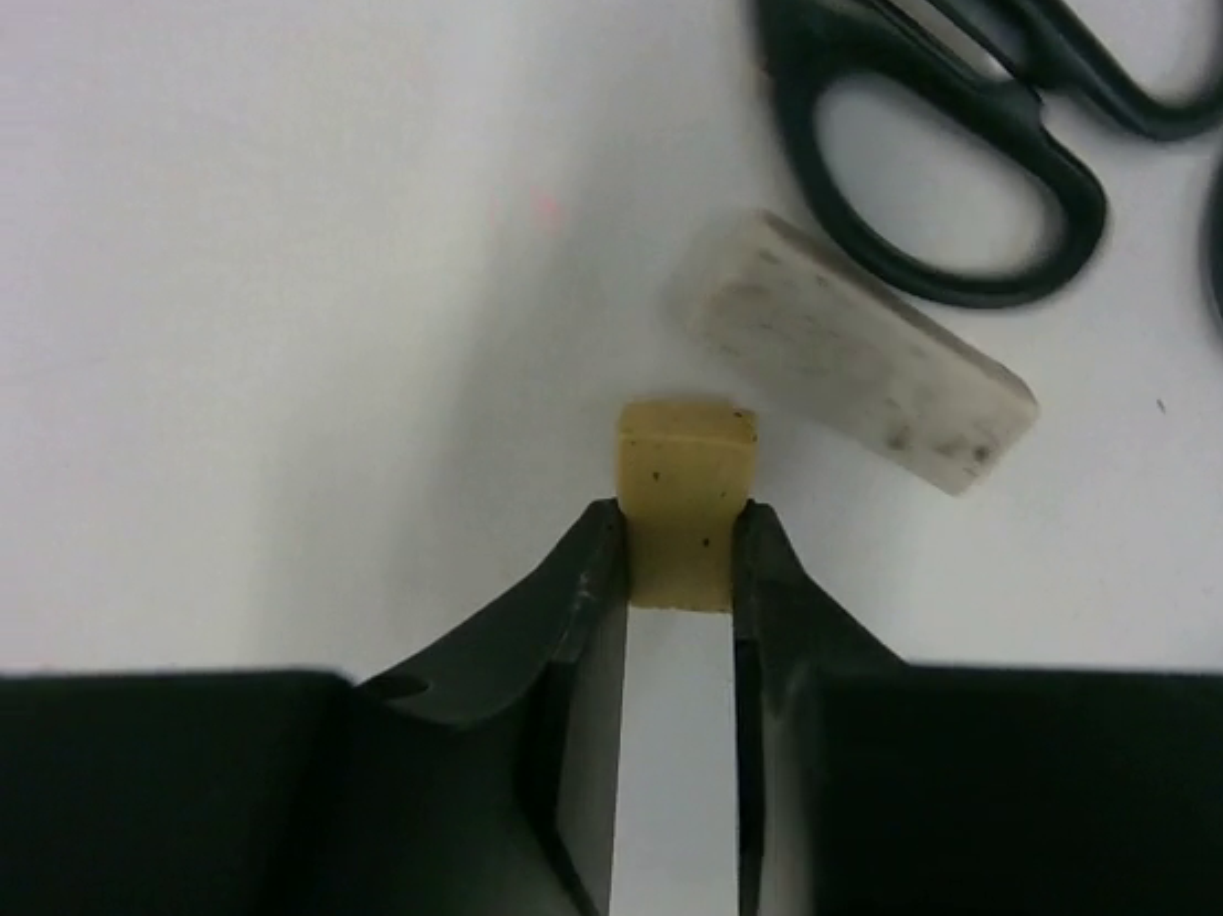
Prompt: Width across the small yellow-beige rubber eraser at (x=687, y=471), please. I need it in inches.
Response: around 0.8 inches

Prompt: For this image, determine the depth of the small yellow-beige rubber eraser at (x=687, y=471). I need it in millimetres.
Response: around 134 millimetres

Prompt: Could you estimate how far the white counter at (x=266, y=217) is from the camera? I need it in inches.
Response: around 5.2 inches

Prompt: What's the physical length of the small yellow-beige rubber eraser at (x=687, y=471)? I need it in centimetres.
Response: around 3.5 centimetres

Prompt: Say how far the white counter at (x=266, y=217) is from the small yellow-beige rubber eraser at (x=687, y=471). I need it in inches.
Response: around 3.0 inches

